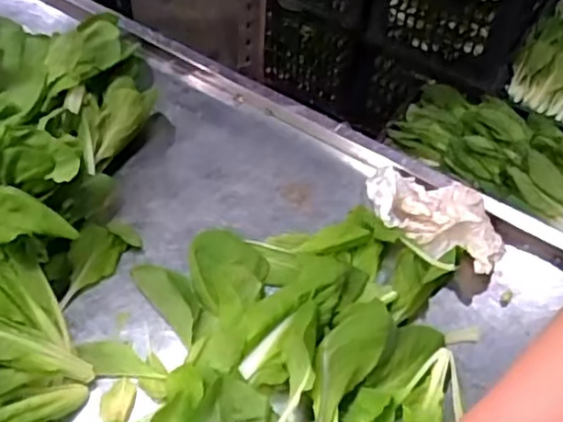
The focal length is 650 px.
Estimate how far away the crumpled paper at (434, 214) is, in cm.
66.6
